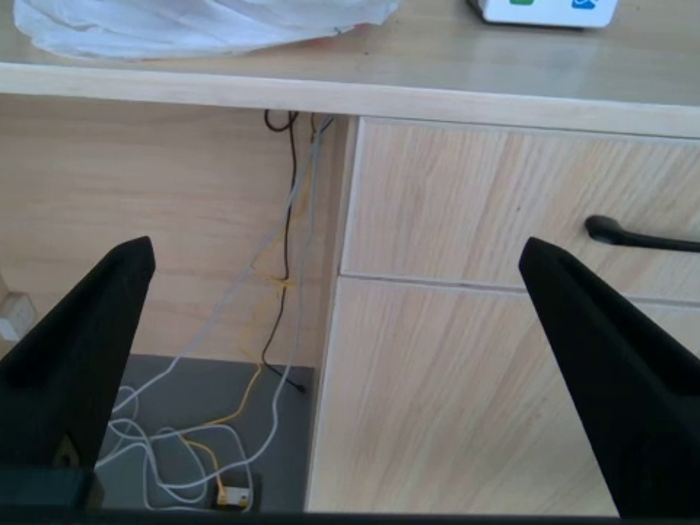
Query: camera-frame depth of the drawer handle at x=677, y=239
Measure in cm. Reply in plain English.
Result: The camera is separated from the drawer handle at x=677, y=239 by 36.9cm.
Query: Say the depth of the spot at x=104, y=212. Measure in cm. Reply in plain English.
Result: The range from the camera to the spot at x=104, y=212 is 97.6cm.
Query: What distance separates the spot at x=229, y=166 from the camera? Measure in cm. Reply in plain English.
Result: From the viewpoint of this photo, the spot at x=229, y=166 is 90.4cm away.
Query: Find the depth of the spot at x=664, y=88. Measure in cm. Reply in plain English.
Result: The spot at x=664, y=88 sits 25.9cm from the camera.
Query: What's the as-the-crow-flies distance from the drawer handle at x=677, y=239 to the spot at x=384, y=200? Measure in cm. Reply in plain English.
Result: Measured in 3D, the distance from the drawer handle at x=677, y=239 to the spot at x=384, y=200 is 21.2cm.
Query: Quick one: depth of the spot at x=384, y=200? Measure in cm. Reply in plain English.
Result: The camera's distance to the spot at x=384, y=200 comes out to 35.0cm.
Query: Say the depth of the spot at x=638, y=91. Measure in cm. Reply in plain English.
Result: Relative to the camera, the spot at x=638, y=91 sits at a depth of 25.3cm.
